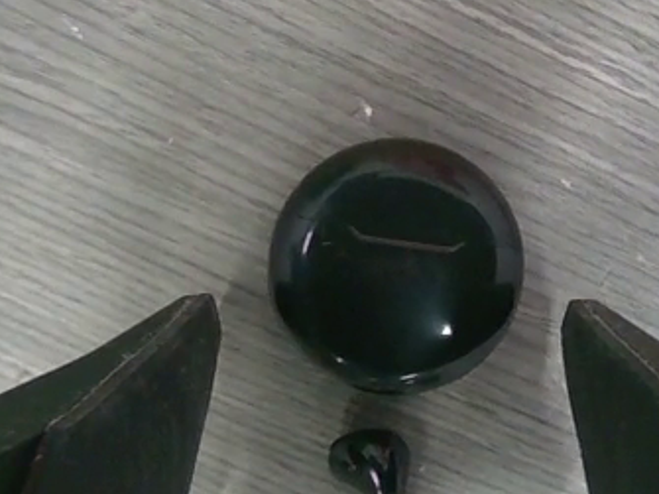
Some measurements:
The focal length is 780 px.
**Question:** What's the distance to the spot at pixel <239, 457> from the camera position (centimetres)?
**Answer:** 16.4

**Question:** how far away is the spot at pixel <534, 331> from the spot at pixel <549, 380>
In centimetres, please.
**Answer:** 1.1

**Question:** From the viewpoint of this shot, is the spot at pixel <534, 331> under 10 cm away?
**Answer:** No.

